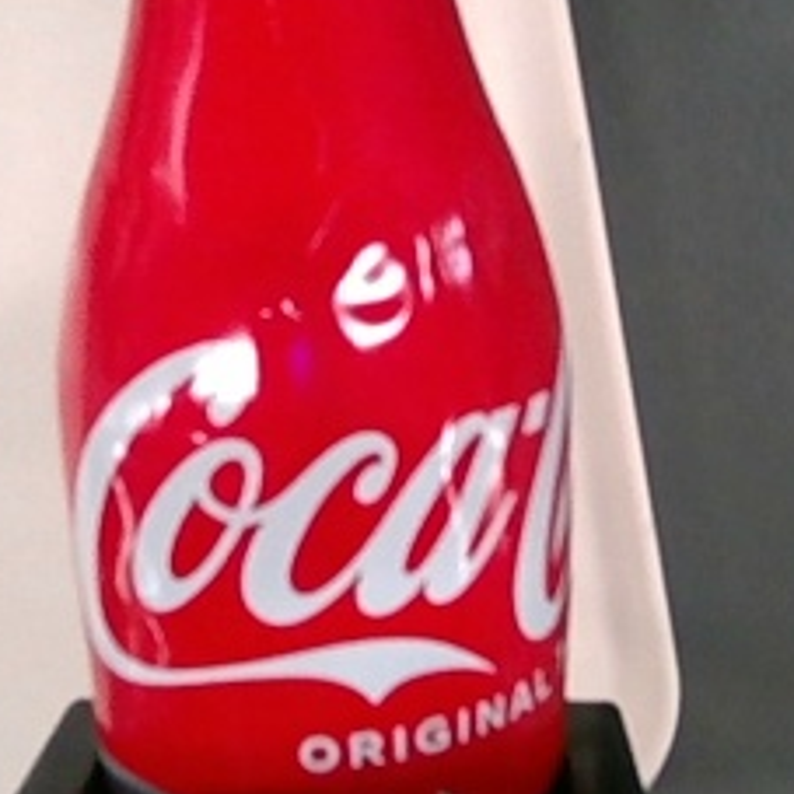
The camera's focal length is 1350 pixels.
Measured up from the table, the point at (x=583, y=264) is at 0.0 centimetres.
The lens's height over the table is 25.0 centimetres.
